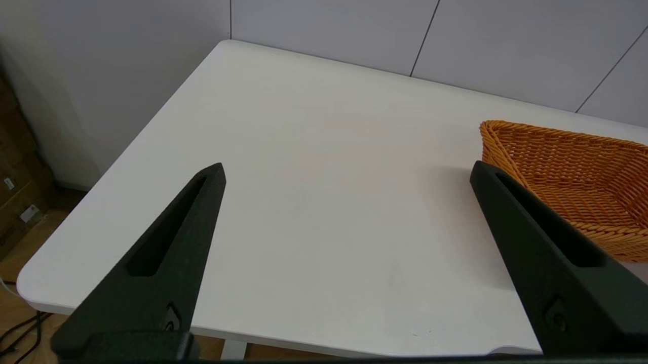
Guess how far the point at (446, 136) is from the lens. Roughly is fine.
57 cm
Guess how far the point at (529, 259) is from the lens. Roughly is fine.
9 cm
Guess how far the basket @ (567, 171) is from the lens. Roughly is fine.
49 cm
Guess how far the point at (53, 133) is from the lens. Roughly is fine.
101 cm
Guess how far the point at (104, 295) is from the lens. Roughly is fine.
7 cm
Guess how far the point at (66, 286) is from the lens. Roughly is fine.
28 cm
